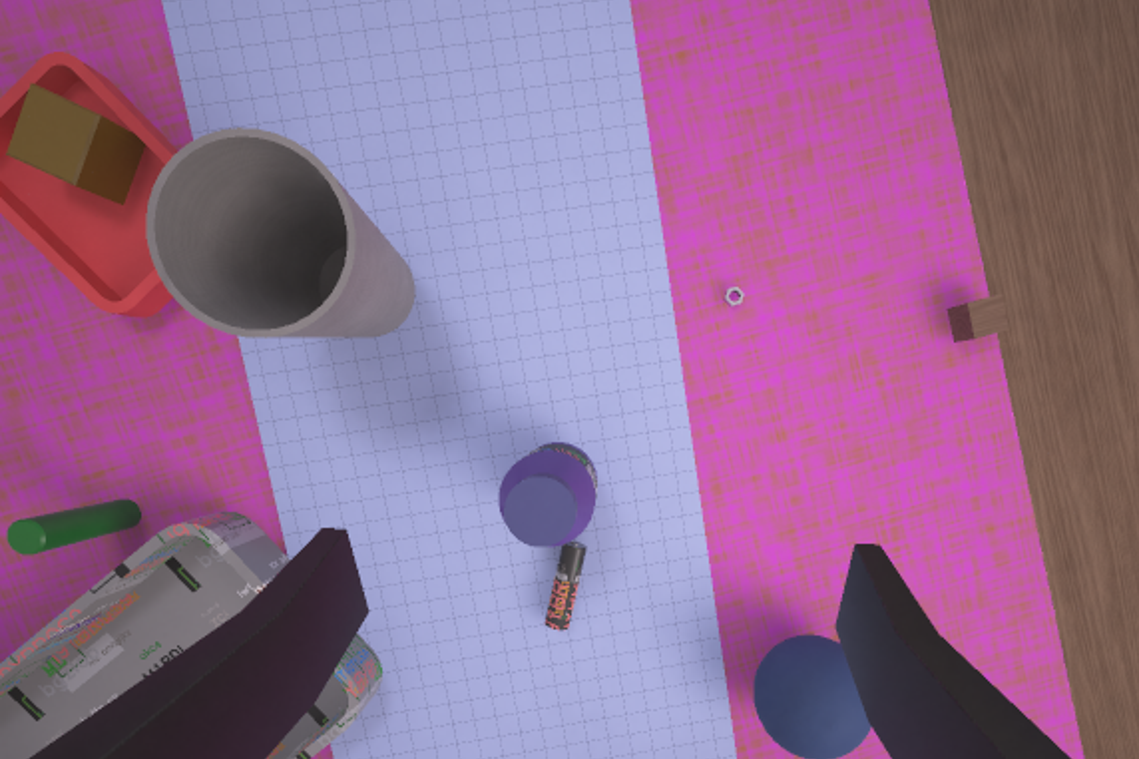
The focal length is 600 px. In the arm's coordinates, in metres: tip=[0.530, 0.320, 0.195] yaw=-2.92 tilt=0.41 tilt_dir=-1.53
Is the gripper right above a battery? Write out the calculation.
Battery: pixel (566, 584)
Going straight down, the gripper lands at: (603, 466)
Gap right in the image ≈ -0.019 m
Gap up in the image ≈ -0.067 m
Image right, in the arm's axes = (cos(yaw), sin(yaw)) = (cos(-2.92), sin(-2.92)) = (-0.976, -0.220)
Image up, in the arm's axes = (-sin(yaw), cos(yaw)) = (0.220, -0.976)
Move = gap right × image right + gap up × image up = -0.019 × (-0.976, -0.220) + (-0.067) × (0.220, -0.976) = (0.004, 0.070) m
Goal = tip + move = (0.530, 0.320) + (0.004, 0.070) = (0.534, 0.390) m
Distance to move = √(0.004² + 0.070²) = 0.070 m
Lined up (within 0.02 m)? 0.070 ≥ 0.02, so no
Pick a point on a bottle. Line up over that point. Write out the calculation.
Bottle: pixel (548, 497)
Going straight down, the gripper lands at: (603, 466)
Gap right in the image ≈ -0.022 m
Gap up in the image ≈ -0.002 m
Image right, in the arm's axes = (cos(yaw), sin(yaw)) = (cos(-2.92), sin(-2.92)) = (-0.976, -0.220)
Image up, in the arm's axes = (-sin(yaw), cos(yaw)) = (0.220, -0.976)
Move = gap right × image right + gap up × image up = -0.022 × (-0.976, -0.220) + (-0.002) × (0.220, -0.976) = (0.021, 0.007) m
Goal = tip + move = (0.530, 0.320) + (0.021, 0.007) = (0.551, 0.327) m
Distance to move = √(0.021² + 0.007²) = 0.022 m
Lined up before moving (within 0.02 m)? 0.022 ≥ 0.02, so no
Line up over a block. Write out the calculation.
Block: pixel (978, 319)
Going straight down, the gripper lands at: (603, 466)
Gap right in the image ≈ 0.208 m
Gap up in the image ≈ 0.087 m
Image right, in the arm's axes = (cos(yaw), sin(yaw)) = (cos(-2.92), sin(-2.92)) = (-0.976, -0.220)
Image up, in the arm's axes = (-sin(yaw), cos(yaw)) = (0.220, -0.976)
Move = gap right × image right + gap up × image up = 0.208 × (-0.976, -0.220) + 0.087 × (0.220, -0.976) = (-0.184, -0.131) m
Goal = tip + move = (0.530, 0.320) + (-0.184, -0.131) = (0.346, 0.189) m
Distance to move = √((-0.184)² + (-0.131)²) = 0.226 m
Lined up before moving (within 0.02 m)? 0.226 ≥ 0.02, so no
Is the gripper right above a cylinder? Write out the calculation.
Cylinder: pixel (72, 526)
Going straight down, the gripper lands at: (603, 466)
Gap right in the image ≈ -0.262 m
Gap up in the image ≈ -0.030 m
Image right, in the arm's axes = (cos(yaw), sin(yaw)) = (cos(-2.92), sin(-2.92)) = (-0.976, -0.220)
Image up, in the arm's axes = (-sin(yaw), cos(yaw)) = (0.220, -0.976)
Move = gap right × image right + gap up × image up = -0.262 × (-0.976, -0.220) + (-0.030) × (0.220, -0.976) = (0.249, 0.087) m
Goal = tip + move = (0.530, 0.320) + (0.249, 0.087) = (0.779, 0.407) m
Distance to move = √(0.249² + 0.087²) = 0.264 m
Lined up (within 0.02 m)? 0.264 ≥ 0.02, so no
